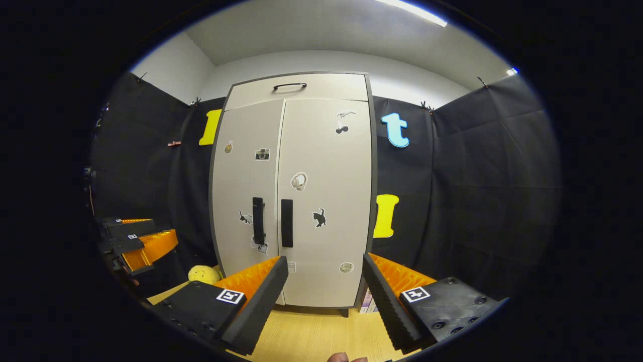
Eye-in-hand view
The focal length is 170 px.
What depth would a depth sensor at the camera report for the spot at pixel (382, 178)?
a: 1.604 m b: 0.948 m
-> b
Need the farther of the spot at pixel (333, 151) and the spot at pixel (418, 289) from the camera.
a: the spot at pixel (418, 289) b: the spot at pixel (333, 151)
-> b
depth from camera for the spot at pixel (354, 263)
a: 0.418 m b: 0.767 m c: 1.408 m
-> a
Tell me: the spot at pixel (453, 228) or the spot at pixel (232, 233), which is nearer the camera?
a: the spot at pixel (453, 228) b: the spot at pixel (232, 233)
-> b
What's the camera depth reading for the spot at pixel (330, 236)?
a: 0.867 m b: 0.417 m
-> b
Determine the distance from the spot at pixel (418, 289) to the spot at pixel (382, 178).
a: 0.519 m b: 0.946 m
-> b
